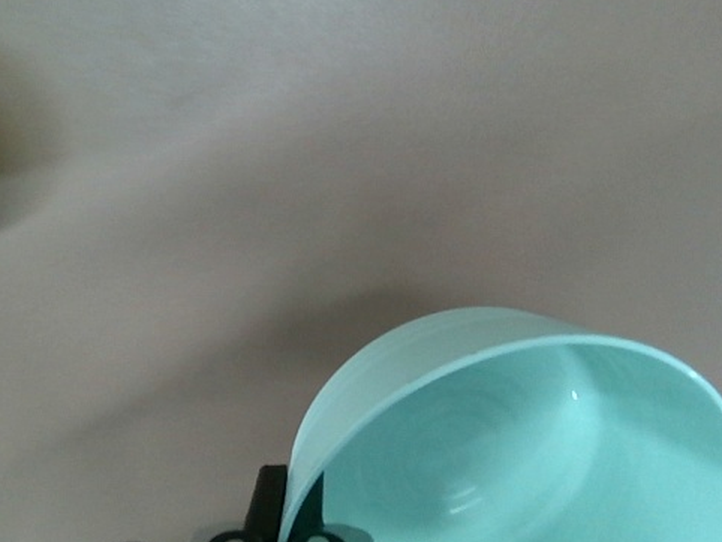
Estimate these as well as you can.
Question: Which is closer to where the photo was taken from, the spot at [201, 190] or the spot at [462, 437]?
Answer: the spot at [462, 437]

Question: need distance the spot at [201, 190] to the spot at [514, 54]
Report lengths in centimeters. Say it as you would aloud.
Answer: fourteen centimetres

Question: How far into the scene is the spot at [698, 153], counting from the camera in centimeters? Say it as you would aloud.
Answer: twenty-six centimetres

Question: how about the spot at [514, 54], is it farther than 20 centimetres from the camera
Yes or no?
Answer: yes

Question: Based on this photo, what's the distance between the spot at [156, 225] and the spot at [462, 437] in centimeters? Say it as you would aloud.
Answer: fifteen centimetres

